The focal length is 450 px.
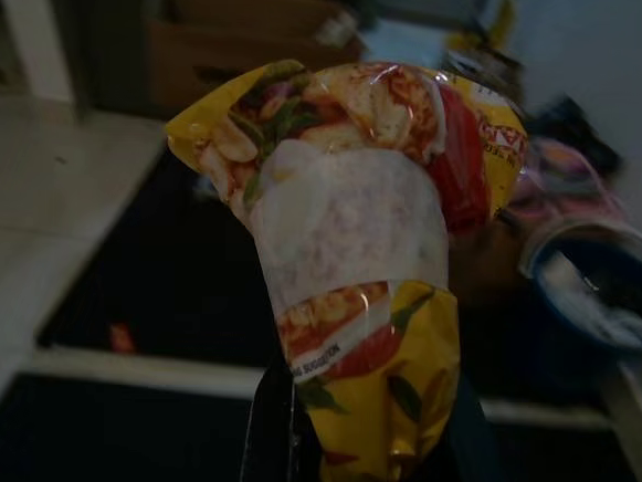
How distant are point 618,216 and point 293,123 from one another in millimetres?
1107

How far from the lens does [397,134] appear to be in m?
0.072

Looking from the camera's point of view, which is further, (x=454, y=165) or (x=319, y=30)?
(x=319, y=30)

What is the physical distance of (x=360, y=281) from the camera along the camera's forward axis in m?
0.062

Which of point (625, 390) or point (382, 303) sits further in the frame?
point (625, 390)

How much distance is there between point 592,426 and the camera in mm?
954

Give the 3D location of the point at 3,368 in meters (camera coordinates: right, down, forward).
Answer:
(-0.641, 0.258, 0.901)

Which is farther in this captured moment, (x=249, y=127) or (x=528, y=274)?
(x=528, y=274)

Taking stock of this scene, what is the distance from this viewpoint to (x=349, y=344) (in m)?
0.061

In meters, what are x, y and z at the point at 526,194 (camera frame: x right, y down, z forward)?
(0.462, -0.106, 1.015)

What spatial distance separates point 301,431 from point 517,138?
7.0 cm

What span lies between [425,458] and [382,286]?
2.7cm

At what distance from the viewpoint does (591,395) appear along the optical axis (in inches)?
39.37

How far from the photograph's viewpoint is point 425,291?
0.063 metres

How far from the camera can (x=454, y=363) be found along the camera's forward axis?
64 millimetres

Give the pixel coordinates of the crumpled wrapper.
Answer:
(359,253)

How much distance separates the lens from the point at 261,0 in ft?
3.636

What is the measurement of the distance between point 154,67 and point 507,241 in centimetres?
82.5
